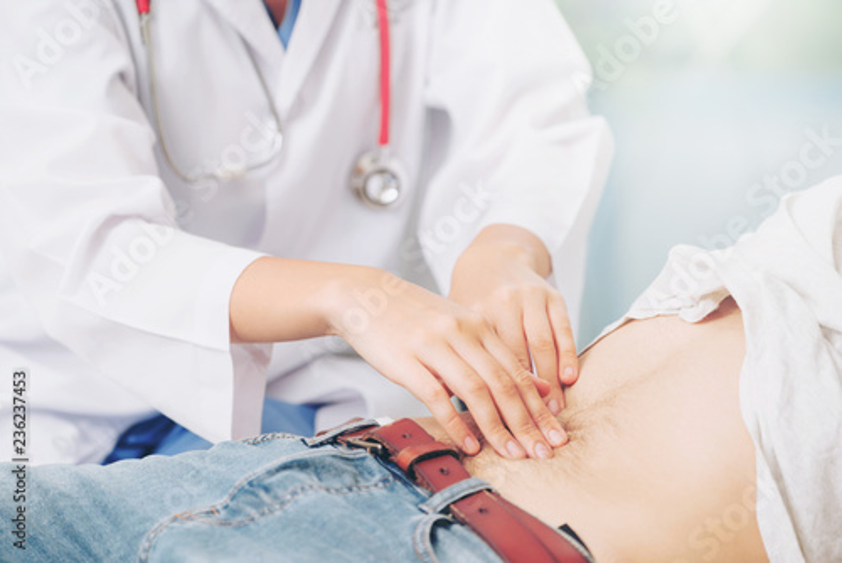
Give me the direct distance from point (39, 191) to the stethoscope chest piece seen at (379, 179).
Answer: About 0.282 metres.
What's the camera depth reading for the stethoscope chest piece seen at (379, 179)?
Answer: Close to 0.918 metres.
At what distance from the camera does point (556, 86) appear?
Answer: The camera is 0.949 metres from point (556, 86).
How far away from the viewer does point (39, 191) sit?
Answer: That's 0.734 metres.
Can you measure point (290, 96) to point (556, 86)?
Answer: I'd say 0.230 metres.
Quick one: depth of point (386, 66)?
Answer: Maybe 0.904 metres.
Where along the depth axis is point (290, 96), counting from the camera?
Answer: Approximately 0.861 metres.
